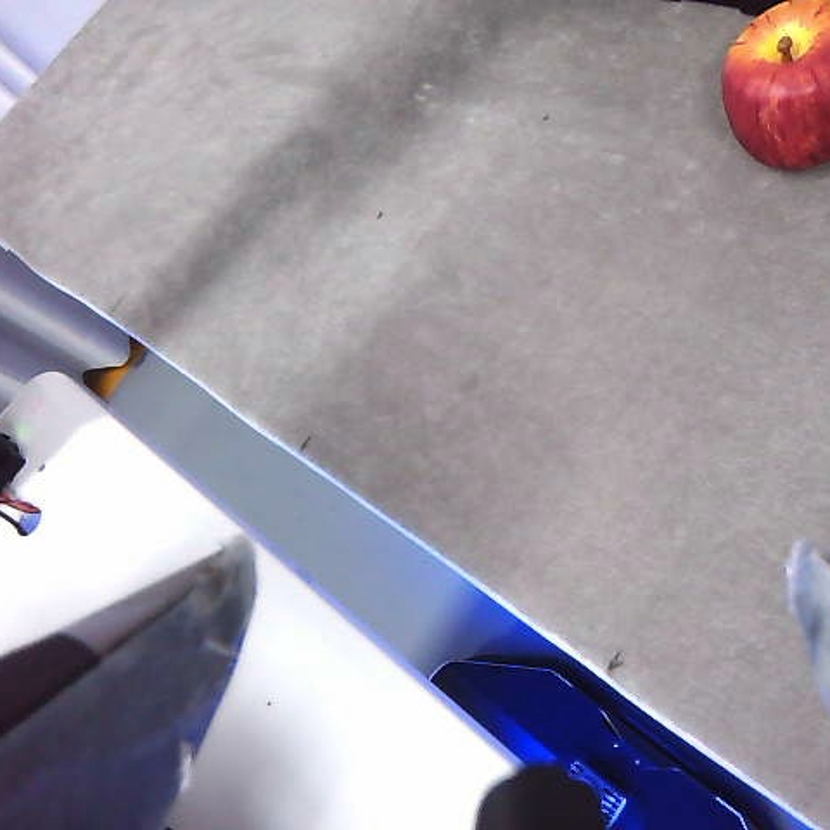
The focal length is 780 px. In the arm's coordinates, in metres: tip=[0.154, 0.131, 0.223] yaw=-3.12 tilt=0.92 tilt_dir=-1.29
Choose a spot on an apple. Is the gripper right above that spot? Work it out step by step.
Apple: at (798, 70)
Where the gripper would land: (693, 727)
Gap right in the picture ≈ 0.083 m
Gap up in the picture ≈ 0.264 m
Picture right, in the arm's axes = (cos(yaw), sin(yaw)) = (cos(-3.12), sin(-3.12)) = (-1.000, -0.022)
Picture up, in the arm's axes = (-sin(yaw), cos(yaw)) = (0.022, -1.000)
Move = gap right × picture right + gap up × picture up = 0.083 × (-1.000, -0.022) + 0.264 × (0.022, -1.000) = (-0.077, -0.266) m
Target = tip + move = (0.154, 0.131) + (-0.077, -0.266) = (0.077, -0.135) m
Length of the move = √((-0.077)² + (-0.266)²) = 0.277 m
Lined up (within 0.02 m)? 0.277 ≥ 0.02, so no
